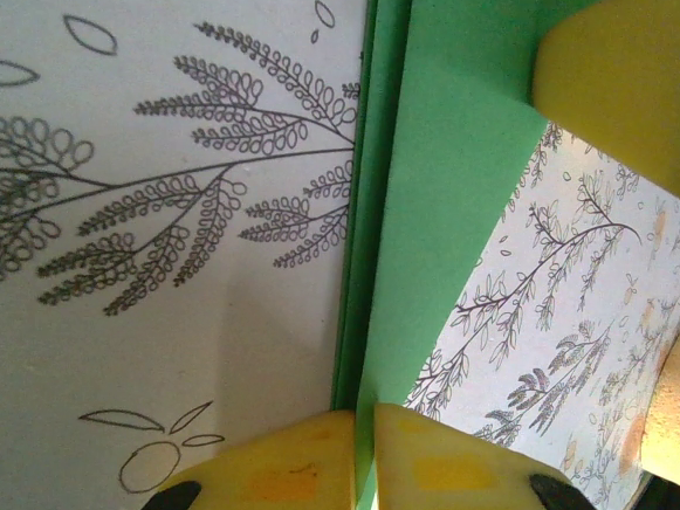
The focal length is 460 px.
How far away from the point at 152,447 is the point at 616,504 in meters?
0.31

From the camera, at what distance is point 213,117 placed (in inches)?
2.52

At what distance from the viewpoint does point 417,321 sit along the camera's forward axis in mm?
100

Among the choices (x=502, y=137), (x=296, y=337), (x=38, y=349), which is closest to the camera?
(x=38, y=349)

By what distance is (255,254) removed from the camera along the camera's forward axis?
0.07 metres

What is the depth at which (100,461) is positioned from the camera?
0.06 metres

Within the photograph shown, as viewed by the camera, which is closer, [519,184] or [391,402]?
[391,402]

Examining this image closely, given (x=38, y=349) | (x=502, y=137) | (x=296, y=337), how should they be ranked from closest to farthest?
(x=38, y=349)
(x=296, y=337)
(x=502, y=137)

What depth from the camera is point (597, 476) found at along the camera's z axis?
8.97 inches

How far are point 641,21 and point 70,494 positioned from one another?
0.339ft

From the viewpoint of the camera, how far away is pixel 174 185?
62 millimetres

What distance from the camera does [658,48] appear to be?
62 mm

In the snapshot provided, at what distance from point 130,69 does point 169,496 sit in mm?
55

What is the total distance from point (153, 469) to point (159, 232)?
0.04 m

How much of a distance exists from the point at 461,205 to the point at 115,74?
7.1 centimetres

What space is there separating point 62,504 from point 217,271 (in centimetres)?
3.7

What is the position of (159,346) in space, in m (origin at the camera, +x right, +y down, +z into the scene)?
(-0.026, 0.013, 0.065)

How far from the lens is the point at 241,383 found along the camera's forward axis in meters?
0.07

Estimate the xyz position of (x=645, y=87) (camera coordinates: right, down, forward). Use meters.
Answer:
(0.045, -0.025, 0.065)

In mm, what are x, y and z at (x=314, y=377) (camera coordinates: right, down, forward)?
(-5, 23, 86)

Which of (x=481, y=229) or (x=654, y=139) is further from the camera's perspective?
(x=481, y=229)

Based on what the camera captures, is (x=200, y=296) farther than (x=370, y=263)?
No

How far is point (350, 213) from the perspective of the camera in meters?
0.08
